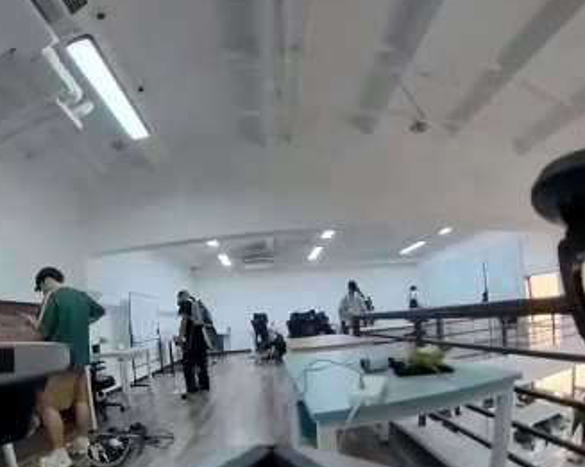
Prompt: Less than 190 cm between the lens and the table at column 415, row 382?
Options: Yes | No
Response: Yes

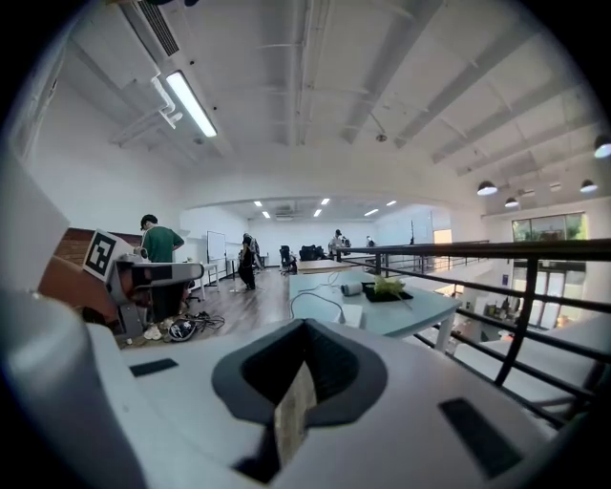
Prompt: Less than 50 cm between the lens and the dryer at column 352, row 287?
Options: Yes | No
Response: No

